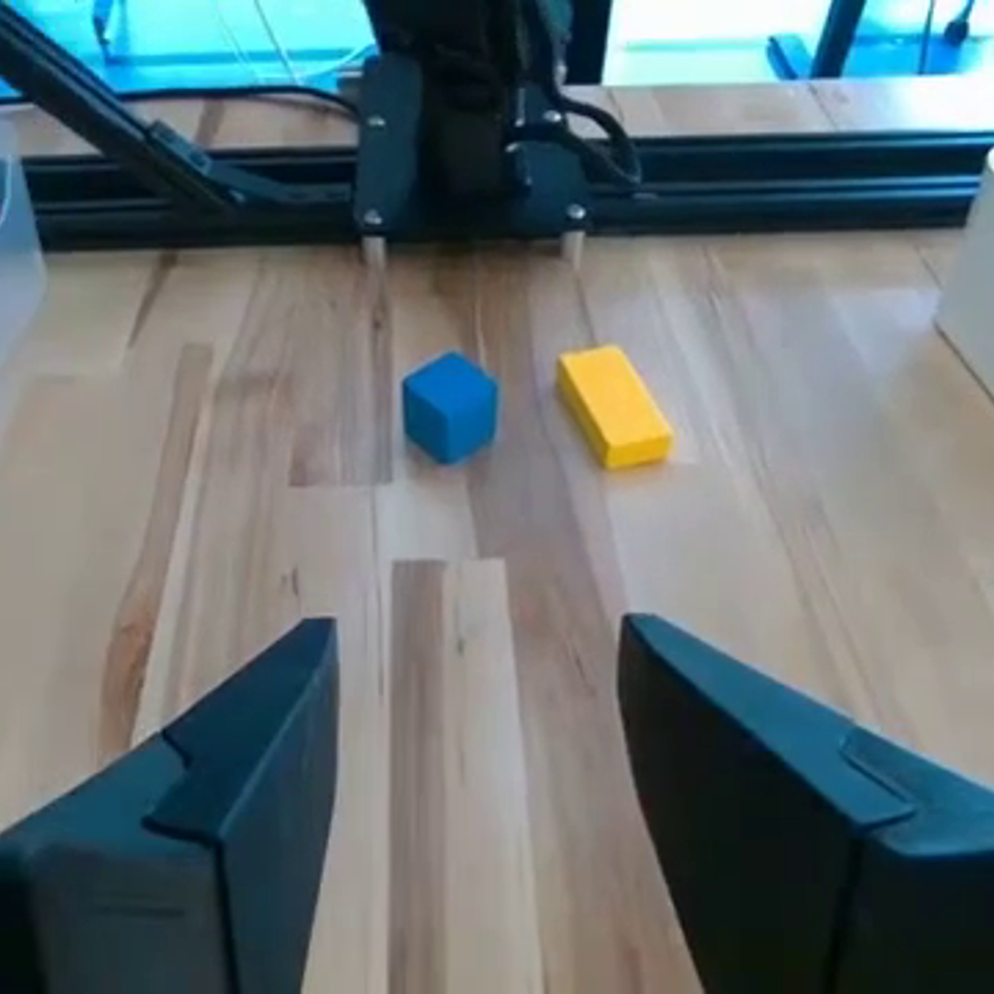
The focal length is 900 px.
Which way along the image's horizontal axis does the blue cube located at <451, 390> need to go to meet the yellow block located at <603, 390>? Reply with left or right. right
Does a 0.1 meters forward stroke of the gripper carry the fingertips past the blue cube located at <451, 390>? no
